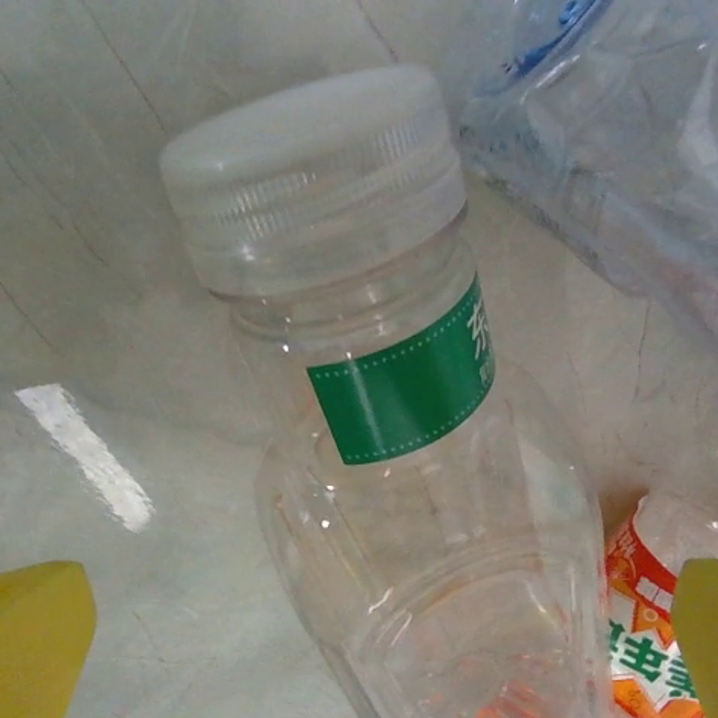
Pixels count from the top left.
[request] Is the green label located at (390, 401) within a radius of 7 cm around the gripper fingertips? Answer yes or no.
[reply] yes
